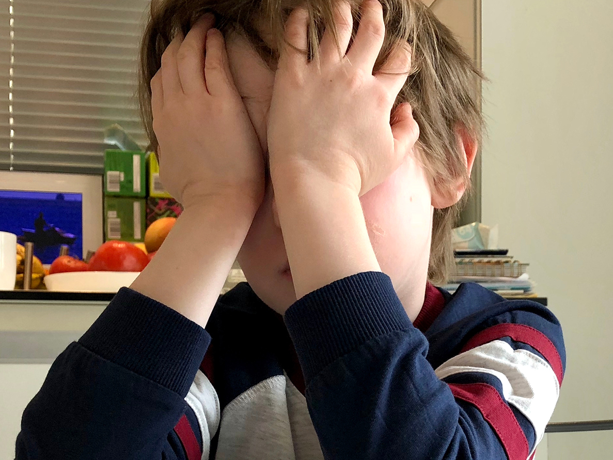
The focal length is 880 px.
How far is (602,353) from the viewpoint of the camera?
80.7 inches

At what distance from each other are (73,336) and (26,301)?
0.10m

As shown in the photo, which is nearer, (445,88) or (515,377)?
(515,377)

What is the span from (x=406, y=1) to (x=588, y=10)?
161cm

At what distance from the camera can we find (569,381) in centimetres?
202

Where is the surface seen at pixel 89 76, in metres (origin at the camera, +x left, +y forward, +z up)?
(0.59, 2.42, 0.42)

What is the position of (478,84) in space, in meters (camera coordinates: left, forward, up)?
(-0.17, 0.86, 0.14)

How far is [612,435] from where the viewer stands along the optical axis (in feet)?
6.81

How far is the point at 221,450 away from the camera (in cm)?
68

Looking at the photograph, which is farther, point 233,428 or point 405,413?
point 233,428

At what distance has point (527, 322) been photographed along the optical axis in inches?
25.8

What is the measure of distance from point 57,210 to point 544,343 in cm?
186

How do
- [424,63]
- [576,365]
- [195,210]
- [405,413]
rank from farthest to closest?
[576,365], [424,63], [195,210], [405,413]

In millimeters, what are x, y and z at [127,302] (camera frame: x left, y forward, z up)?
(105, 521, -43)

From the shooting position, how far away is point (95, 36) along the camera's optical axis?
2421mm

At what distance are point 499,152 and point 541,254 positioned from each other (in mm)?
256

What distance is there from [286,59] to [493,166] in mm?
1551

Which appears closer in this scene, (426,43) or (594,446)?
(426,43)

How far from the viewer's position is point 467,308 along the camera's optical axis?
707mm

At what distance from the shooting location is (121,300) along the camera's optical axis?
0.52 m

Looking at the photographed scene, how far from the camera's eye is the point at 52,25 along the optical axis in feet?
7.88

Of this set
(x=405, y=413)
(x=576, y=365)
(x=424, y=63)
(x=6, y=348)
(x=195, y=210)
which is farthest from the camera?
(x=576, y=365)

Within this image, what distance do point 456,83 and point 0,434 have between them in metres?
1.03
